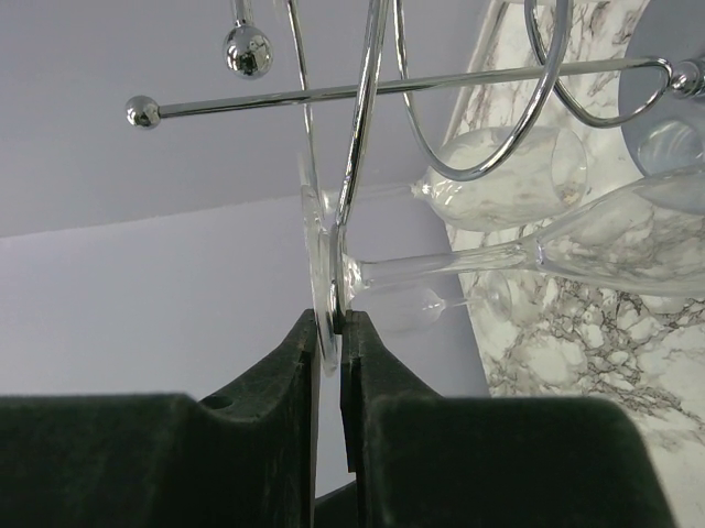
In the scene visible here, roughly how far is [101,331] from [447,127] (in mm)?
653

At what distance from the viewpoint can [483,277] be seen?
617 millimetres

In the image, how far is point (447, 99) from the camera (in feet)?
2.09

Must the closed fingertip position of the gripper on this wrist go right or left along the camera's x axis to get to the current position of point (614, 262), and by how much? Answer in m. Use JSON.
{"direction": "right", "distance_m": 0.102}

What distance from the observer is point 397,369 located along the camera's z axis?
9.3 centimetres

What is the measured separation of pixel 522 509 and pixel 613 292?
383 mm

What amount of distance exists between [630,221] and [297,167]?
0.63 m

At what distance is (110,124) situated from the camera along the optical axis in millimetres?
571

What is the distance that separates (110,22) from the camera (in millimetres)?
442

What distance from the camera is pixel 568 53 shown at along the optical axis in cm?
36.9

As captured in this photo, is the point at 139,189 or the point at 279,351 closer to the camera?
the point at 279,351

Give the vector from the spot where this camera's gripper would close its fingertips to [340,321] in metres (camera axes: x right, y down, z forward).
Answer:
(0.003, -0.002, -0.019)

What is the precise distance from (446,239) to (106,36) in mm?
575

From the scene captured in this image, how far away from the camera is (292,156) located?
0.70 m

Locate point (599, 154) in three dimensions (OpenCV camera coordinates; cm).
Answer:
(19.9, -9.0, 34.8)

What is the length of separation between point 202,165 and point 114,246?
234mm

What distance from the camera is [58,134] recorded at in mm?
572

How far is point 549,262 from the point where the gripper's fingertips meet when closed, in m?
0.08

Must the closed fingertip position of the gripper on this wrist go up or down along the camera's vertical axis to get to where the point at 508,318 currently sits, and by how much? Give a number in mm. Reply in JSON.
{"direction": "down", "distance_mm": 49}

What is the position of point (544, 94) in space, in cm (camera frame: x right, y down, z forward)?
(7.2, -6.5, 16.3)

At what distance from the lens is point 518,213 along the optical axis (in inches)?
10.95

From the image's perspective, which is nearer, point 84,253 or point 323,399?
point 323,399

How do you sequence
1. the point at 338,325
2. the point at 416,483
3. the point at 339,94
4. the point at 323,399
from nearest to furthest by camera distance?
the point at 416,483 < the point at 338,325 < the point at 339,94 < the point at 323,399

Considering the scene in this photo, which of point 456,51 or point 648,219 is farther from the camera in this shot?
point 456,51

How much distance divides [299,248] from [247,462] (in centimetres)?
72.8

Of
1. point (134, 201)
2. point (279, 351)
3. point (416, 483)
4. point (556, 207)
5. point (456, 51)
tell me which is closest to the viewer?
point (416, 483)

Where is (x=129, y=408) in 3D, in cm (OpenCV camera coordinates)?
(-1.8, 1.1, 3.4)
